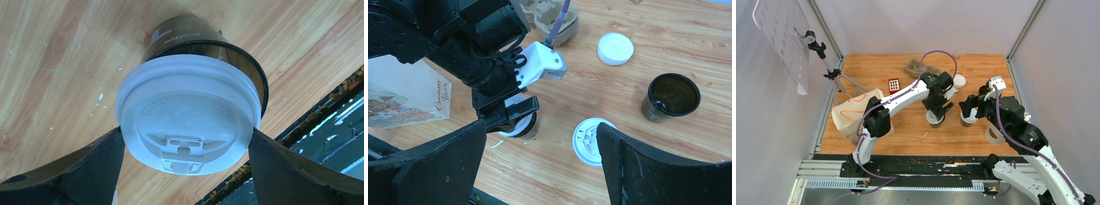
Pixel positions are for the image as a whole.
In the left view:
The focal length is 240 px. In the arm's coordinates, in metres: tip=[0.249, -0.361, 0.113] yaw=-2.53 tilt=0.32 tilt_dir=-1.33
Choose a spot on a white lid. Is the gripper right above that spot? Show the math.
White lid: at (189, 115)
Going straight down, the gripper lands at: (186, 131)
Gap right in the picture ~ 0.000 m
Gap up in the picture ~ 0.021 m
Picture right, in the arm's axes = (cos(yaw), sin(yaw)) = (cos(-2.53), sin(-2.53)) = (-0.819, -0.574)
Picture up, in the arm's axes = (-sin(yaw), cos(yaw)) = (0.574, -0.819)
Move = gap right * picture right + gap up * picture up = 0.000 * (-0.819, -0.574) + 0.021 * (0.574, -0.819) = (0.012, -0.017) m
New position = tip + move = (0.249, -0.361) + (0.012, -0.017) = (0.261, -0.378) m
Distance to move = sqrt(0.012**2 + (-0.017)**2) = 0.021 m
Lined up (within 0.02 m)? 0.021 >= 0.02, so no
